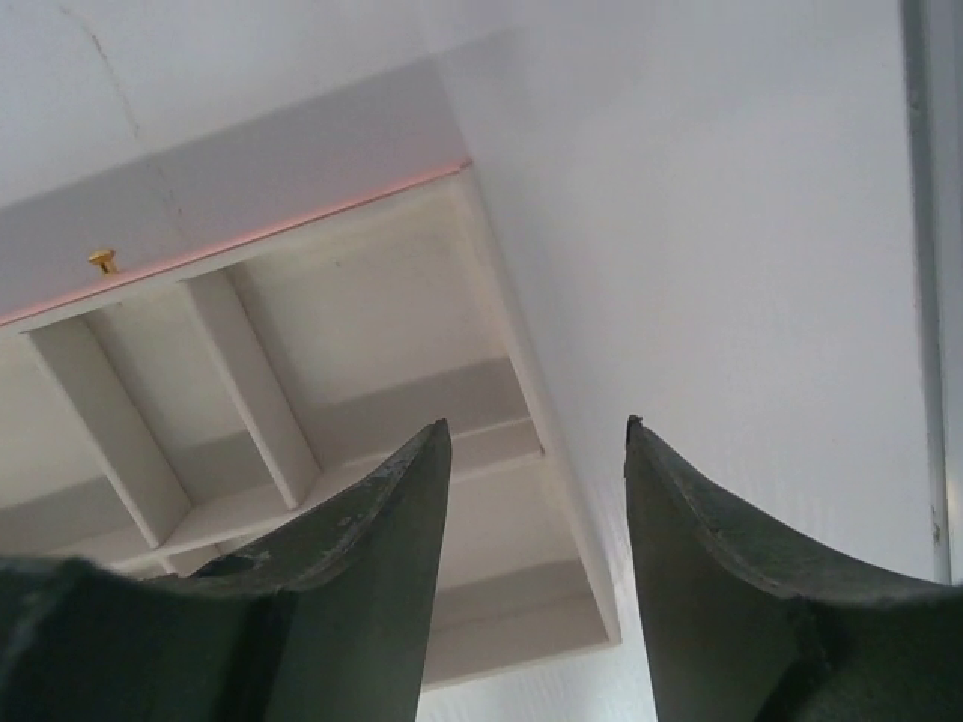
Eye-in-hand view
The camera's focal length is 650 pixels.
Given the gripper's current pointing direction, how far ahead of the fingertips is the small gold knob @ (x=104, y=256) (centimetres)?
6.4
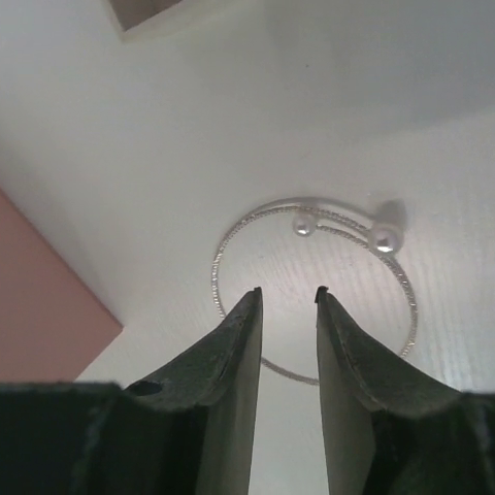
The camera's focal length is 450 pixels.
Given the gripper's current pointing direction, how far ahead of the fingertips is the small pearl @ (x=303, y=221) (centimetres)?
5.7
